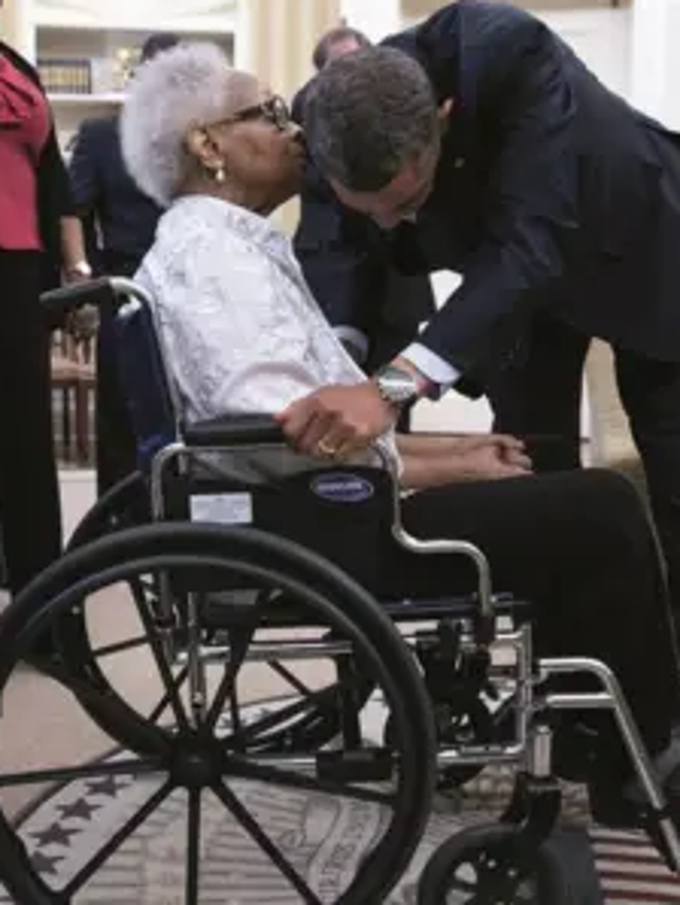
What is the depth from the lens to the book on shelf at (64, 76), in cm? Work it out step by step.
Edges: (40, 76), (92, 76)
Real span across the view ≈ 23.1 cm
Span in pixels = 92 − 40 = 52 px
Focal length ≈ 1220 px
Distance from the camera = focal length × real span / span in pixels = 1220 × 23.1 / 52 = 542.0 cm
